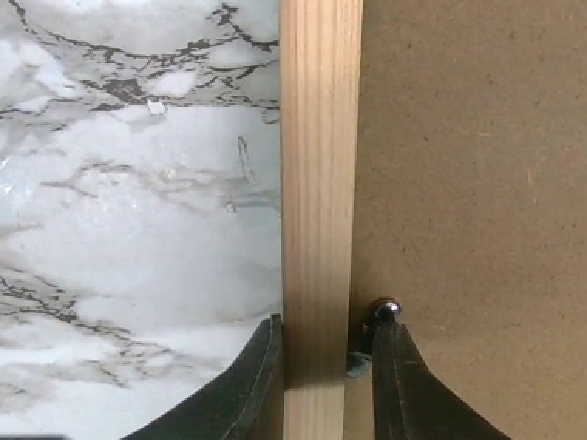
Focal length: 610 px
the surface at (420, 272) camera range: 15 cm
the surface at (104, 181)-the surface at (272, 360) closer to camera: the surface at (272, 360)
depth order the surface at (22, 386) vs the surface at (229, 51) - farther: the surface at (22, 386)
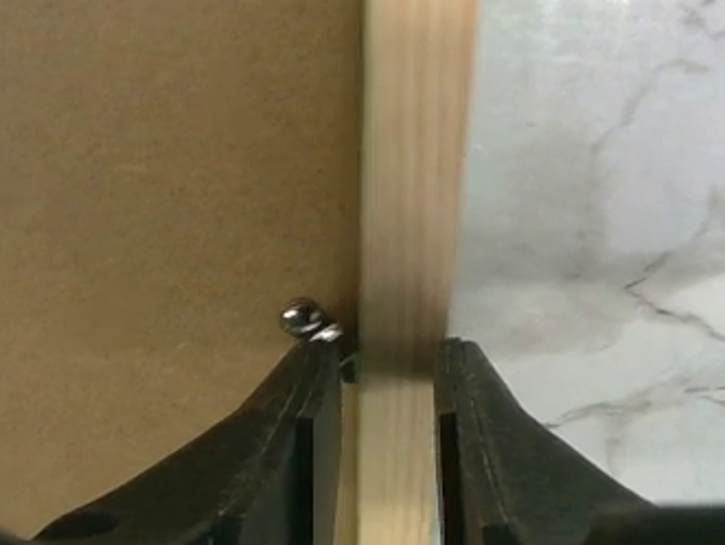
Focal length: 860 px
the surface at (222, 180) camera range: 14 cm
the surface at (38, 27)-the surface at (193, 270) closer to camera: the surface at (38, 27)
depth order the surface at (669, 322) vs the surface at (128, 217) - farther: the surface at (669, 322)
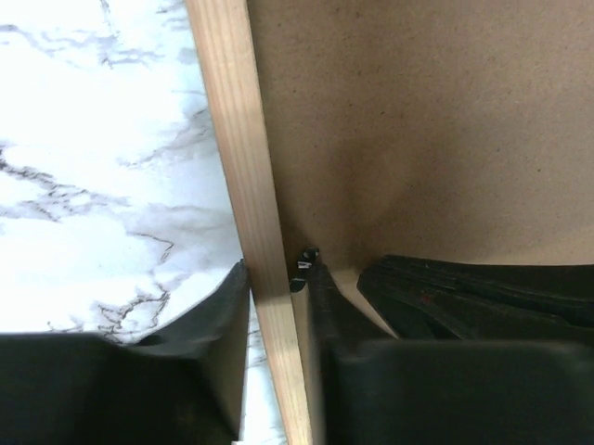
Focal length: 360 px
the surface at (431, 146) camera range: 13 cm
depth order the surface at (406, 295) vs the surface at (186, 394) - farther: the surface at (406, 295)
